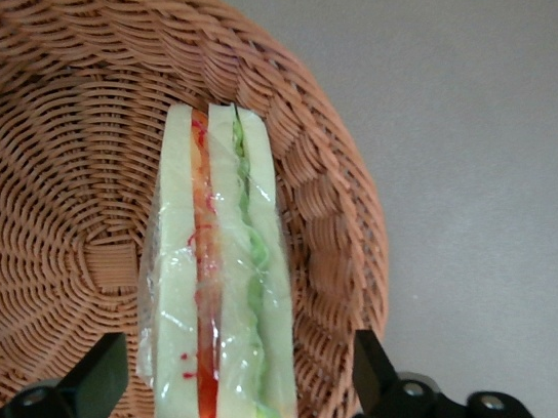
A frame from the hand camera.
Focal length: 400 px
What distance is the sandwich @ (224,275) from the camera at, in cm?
14.2 cm.

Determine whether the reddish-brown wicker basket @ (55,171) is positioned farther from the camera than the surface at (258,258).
Yes.

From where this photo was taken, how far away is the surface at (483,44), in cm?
21.1 cm.

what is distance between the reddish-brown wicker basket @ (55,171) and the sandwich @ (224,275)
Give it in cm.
14.0 cm.

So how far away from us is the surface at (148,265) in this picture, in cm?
17.9 cm.

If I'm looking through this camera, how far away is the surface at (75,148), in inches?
8.7 in.

